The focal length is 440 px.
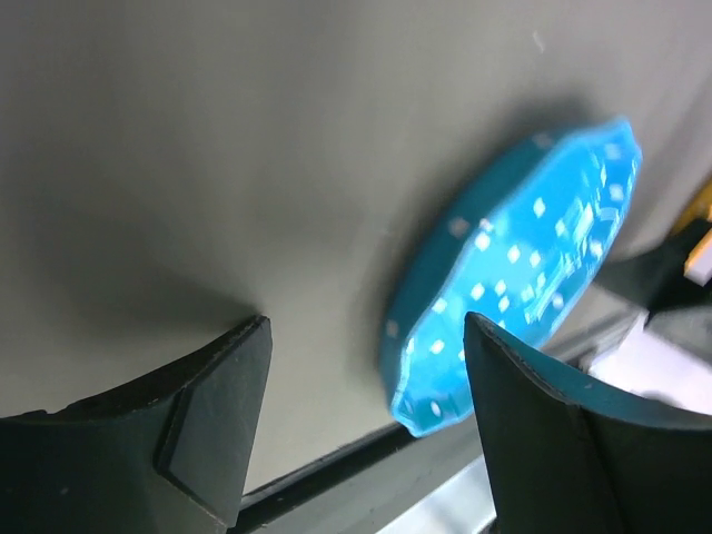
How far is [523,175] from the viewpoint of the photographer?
0.557 ft

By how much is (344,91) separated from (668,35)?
0.217 m

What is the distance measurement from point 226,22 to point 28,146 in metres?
0.046

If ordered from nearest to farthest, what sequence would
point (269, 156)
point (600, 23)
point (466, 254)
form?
point (269, 156)
point (466, 254)
point (600, 23)

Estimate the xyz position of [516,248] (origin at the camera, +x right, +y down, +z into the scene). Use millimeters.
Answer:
(81, -10, 227)

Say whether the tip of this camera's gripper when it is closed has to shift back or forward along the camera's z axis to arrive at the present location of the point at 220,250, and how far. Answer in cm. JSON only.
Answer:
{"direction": "back", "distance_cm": 2.7}

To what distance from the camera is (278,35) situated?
0.328 ft

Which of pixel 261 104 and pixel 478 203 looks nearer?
pixel 261 104

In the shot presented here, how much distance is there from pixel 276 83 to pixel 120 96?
0.116 ft

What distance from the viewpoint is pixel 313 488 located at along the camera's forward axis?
264 millimetres

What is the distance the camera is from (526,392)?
0.292ft

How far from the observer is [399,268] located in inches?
7.37

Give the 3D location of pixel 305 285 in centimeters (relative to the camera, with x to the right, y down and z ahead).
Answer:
(-2.0, 0.6, 15.3)

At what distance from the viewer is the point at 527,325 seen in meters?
0.290

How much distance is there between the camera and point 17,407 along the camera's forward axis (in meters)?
0.108

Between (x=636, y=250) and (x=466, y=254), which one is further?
(x=636, y=250)

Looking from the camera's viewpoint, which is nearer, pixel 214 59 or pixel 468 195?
pixel 214 59

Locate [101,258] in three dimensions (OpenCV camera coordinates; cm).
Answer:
(-6.1, -0.2, 10.2)

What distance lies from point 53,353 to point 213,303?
0.041 metres

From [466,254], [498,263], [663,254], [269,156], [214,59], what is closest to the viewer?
[214,59]

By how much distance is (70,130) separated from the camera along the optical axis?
0.276ft

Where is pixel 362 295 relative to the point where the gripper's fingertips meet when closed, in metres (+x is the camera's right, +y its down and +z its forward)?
(-0.001, -0.008, 0.031)

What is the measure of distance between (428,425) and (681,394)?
71.9cm

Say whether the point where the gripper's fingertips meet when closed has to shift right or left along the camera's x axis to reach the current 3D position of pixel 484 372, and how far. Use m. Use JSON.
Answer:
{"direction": "right", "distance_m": 0.033}

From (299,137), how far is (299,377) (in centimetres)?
10.5

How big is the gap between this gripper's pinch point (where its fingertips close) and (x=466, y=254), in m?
0.047

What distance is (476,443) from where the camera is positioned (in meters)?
0.457
